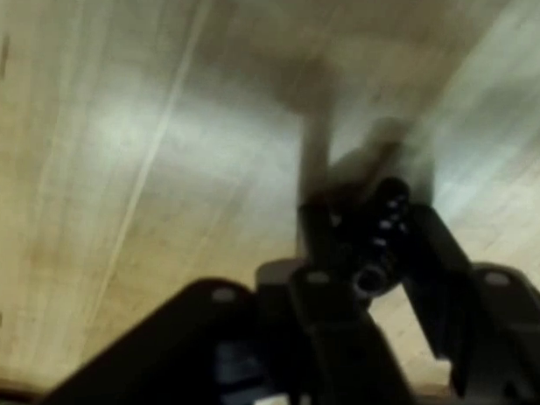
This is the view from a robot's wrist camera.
range delta the spot at pixel (494, 179) minus the spot at pixel (538, 30): 3.2 cm
3D distance between the spot at pixel (525, 45) and the spot at pixel (538, 30): 0.4 cm
shallower of the spot at pixel (375, 133) and the spot at pixel (525, 45): The spot at pixel (525, 45)
the spot at pixel (421, 110) depth (from camera): 14.1 cm
the spot at pixel (115, 70) depth estimate: 13.8 cm
camera depth of the spot at pixel (444, 240): 14.7 cm
